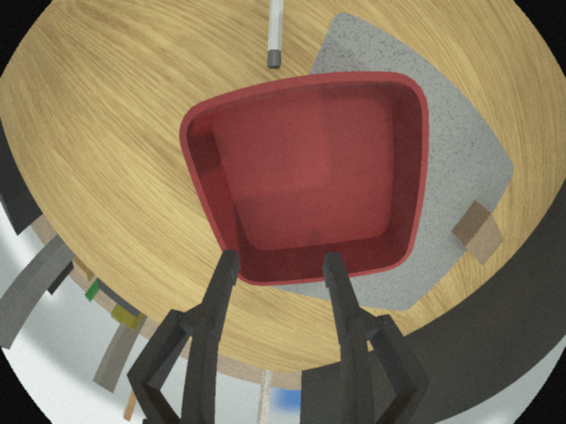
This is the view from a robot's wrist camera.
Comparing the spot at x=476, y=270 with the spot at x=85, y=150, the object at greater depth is the spot at x=476, y=270.
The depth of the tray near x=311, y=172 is 14 cm.
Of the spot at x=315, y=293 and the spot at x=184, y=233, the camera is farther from the spot at x=315, y=293.
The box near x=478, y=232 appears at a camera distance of 13 cm.
